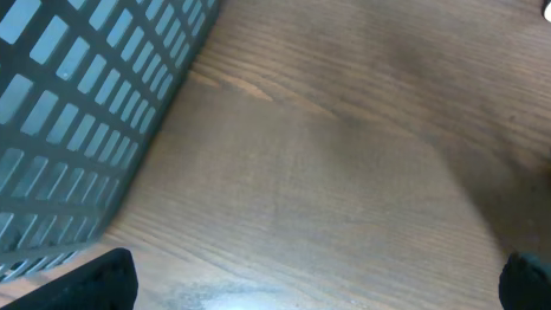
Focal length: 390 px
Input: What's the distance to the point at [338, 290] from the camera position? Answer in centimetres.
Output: 37.4 centimetres
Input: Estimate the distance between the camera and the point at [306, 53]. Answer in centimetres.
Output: 43.3 centimetres
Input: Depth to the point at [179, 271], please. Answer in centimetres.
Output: 39.4 centimetres
